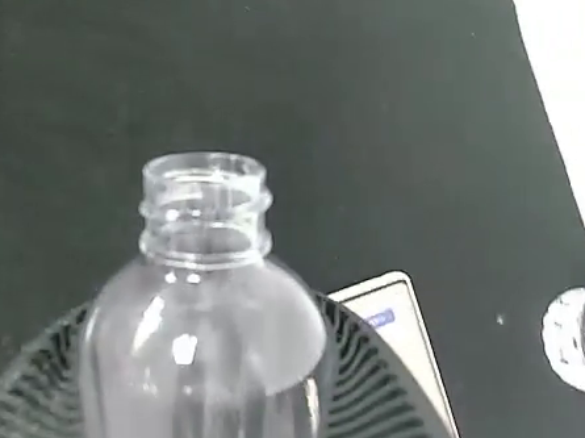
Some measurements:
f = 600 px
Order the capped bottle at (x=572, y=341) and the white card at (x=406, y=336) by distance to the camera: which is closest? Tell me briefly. It looks like the white card is nearer.
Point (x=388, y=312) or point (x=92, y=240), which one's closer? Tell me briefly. Point (x=92, y=240).
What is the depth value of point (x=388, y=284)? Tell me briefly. About 0.32 m from the camera.
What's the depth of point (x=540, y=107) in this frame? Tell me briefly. About 0.40 m.
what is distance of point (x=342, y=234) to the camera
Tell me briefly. About 0.32 m.
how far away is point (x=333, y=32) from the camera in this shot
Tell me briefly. Looks like 0.34 m.
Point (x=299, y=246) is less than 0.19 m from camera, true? no
